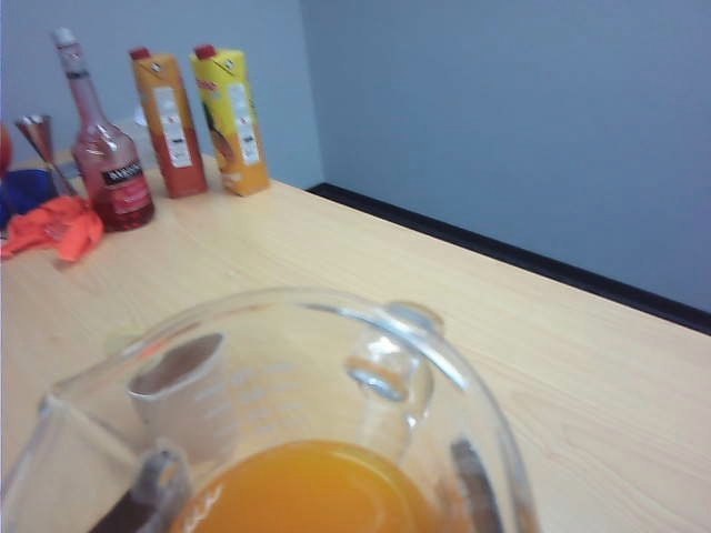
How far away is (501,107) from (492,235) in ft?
1.755

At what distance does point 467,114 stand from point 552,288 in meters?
1.430

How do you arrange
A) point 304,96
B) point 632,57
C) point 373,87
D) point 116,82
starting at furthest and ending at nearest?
point 304,96
point 373,87
point 116,82
point 632,57

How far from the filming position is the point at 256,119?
86.8 cm

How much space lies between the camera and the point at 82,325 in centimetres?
60.0

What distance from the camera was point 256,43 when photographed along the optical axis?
2102 millimetres

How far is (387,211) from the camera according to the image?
2489 millimetres

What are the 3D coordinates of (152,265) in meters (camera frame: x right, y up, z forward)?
(-0.293, -0.001, 0.711)

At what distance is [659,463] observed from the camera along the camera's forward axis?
15.33 inches

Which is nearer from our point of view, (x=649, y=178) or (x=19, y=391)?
(x=19, y=391)

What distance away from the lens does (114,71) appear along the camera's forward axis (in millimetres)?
1715

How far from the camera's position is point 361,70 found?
7.063 feet

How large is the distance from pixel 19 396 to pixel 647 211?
1.680 meters

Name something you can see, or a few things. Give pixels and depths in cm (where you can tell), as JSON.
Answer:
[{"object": "orange juice", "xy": [312, 489]}, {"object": "bottle", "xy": [106, 156], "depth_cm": 75.6}]

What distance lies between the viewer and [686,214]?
59.89 inches

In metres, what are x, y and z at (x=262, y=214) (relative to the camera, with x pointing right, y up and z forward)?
(-0.162, 0.082, 0.826)

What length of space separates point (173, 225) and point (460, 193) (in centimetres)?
148.1

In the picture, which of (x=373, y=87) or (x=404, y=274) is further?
(x=373, y=87)
